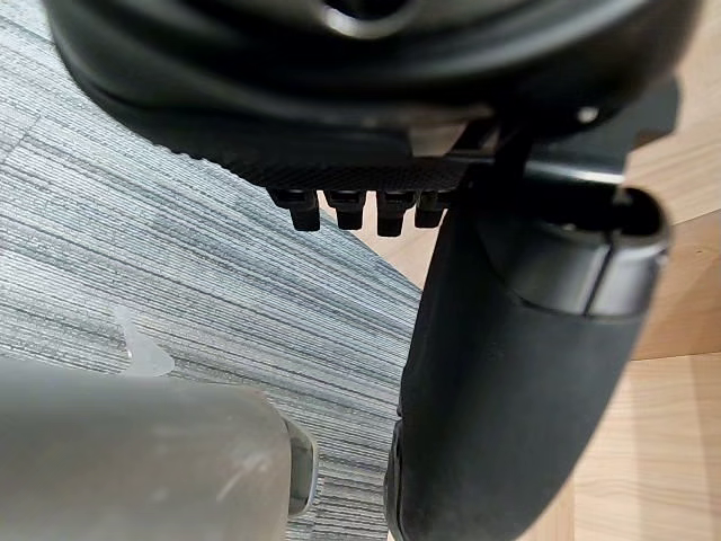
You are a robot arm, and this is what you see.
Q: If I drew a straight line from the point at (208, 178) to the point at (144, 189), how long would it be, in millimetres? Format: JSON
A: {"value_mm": 84}
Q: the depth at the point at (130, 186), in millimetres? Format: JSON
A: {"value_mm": 441}
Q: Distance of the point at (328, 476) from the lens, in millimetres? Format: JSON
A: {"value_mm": 486}
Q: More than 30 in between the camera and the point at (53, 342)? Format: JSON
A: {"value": false}
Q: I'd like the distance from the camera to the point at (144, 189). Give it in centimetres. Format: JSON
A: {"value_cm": 45.0}
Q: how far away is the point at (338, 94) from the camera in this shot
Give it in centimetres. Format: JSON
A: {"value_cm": 4.5}
